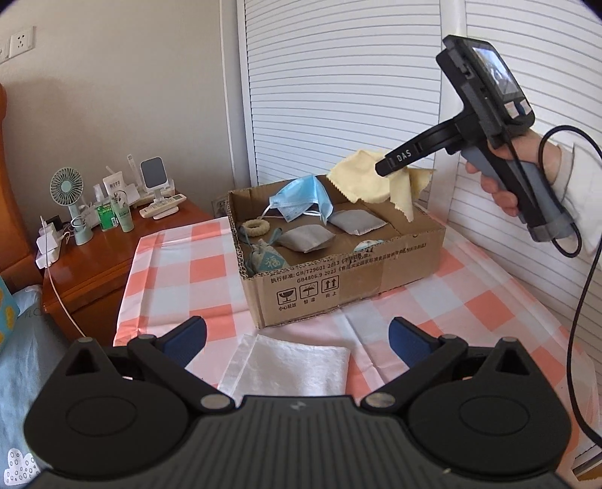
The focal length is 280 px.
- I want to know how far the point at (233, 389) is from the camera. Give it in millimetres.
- Approximately 220mm
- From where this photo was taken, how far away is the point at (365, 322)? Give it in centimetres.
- Approximately 30.9cm
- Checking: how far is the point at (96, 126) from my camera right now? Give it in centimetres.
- Approximately 65.9cm
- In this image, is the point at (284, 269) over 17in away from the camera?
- Nope
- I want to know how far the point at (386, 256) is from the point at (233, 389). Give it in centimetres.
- Approximately 21.0cm
